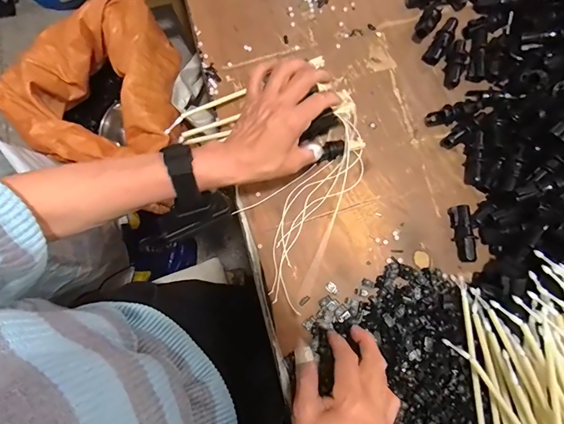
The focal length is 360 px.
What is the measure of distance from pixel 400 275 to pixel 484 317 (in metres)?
0.093

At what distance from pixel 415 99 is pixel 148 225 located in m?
0.639

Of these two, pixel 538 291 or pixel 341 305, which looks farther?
pixel 341 305

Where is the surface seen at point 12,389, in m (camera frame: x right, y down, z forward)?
(-0.134, 0.088, 0.179)

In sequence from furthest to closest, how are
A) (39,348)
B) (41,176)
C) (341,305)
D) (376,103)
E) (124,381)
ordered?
(376,103) > (341,305) > (41,176) > (124,381) > (39,348)

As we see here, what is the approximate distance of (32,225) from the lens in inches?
11.02

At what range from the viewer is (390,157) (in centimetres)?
46.1

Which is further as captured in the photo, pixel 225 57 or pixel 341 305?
pixel 225 57

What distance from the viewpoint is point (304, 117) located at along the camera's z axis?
1.150 feet

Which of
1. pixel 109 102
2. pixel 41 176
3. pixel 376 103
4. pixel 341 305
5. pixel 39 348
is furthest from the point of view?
pixel 109 102

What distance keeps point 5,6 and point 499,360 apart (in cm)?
175.0

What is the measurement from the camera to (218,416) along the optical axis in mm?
359

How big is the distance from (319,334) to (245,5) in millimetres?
454

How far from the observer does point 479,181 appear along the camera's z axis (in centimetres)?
43.8

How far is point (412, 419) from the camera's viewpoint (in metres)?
0.372

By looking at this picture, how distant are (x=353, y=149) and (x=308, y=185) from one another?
73mm

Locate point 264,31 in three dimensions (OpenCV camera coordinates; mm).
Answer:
(-24, -250, 495)

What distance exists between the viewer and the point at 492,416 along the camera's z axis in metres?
0.370

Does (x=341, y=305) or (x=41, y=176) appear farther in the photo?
(x=341, y=305)

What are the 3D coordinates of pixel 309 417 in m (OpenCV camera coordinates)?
(0.023, 0.171, 0.300)

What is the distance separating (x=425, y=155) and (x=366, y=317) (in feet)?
0.717

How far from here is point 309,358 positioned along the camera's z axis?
0.330 m

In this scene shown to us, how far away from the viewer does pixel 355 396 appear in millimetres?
292
